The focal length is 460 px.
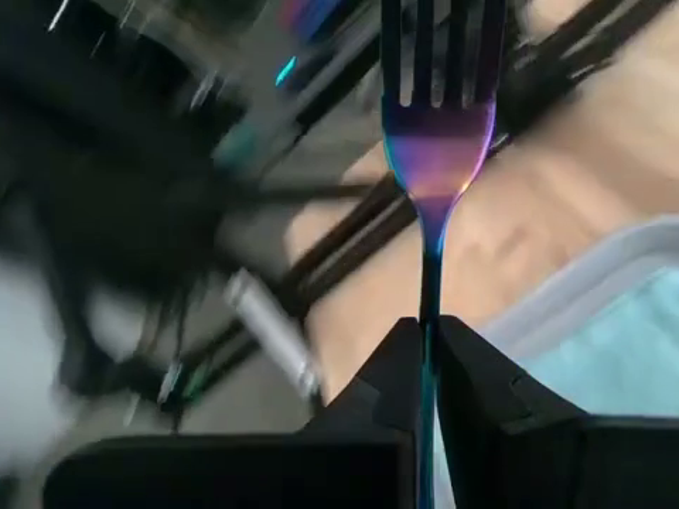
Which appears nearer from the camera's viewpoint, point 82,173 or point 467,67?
point 467,67

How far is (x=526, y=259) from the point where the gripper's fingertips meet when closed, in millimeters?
342

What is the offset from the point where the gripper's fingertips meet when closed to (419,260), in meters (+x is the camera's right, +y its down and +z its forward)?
(0.070, -0.012, 0.403)

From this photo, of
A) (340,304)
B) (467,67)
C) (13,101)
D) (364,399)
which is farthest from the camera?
(340,304)

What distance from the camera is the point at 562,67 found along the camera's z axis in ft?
1.525

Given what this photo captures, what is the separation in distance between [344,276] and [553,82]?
32.6 centimetres

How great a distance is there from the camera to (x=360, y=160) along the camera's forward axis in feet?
2.260

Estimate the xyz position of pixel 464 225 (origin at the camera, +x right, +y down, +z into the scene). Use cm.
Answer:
(13.6, -3.1, 48.7)

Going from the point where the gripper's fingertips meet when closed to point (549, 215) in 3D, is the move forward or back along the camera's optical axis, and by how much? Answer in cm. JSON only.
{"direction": "forward", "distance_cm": 31.0}

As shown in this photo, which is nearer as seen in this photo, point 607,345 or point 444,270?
point 607,345

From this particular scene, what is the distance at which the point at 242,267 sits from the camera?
0.553 metres

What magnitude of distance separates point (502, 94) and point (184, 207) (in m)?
0.358

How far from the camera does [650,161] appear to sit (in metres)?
0.373

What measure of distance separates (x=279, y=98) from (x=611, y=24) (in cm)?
56.4

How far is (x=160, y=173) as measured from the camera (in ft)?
1.643

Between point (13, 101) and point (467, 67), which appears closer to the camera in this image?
point (467, 67)

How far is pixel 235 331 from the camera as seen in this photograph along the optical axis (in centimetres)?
65.3

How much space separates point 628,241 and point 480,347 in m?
0.325

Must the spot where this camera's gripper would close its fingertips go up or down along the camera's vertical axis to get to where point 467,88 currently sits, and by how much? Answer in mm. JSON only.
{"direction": "up", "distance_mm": 54}

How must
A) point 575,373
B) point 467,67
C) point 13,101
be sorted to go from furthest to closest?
point 13,101, point 575,373, point 467,67

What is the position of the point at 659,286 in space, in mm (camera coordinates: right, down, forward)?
(236, 23, 317)

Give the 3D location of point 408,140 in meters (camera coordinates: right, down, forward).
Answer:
(0.015, -0.025, 0.100)

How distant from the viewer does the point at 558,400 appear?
63 mm

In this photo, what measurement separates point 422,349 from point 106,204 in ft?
1.549

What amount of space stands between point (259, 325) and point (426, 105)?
18.58 inches

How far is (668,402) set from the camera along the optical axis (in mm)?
281

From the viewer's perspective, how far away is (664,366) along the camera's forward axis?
291 millimetres
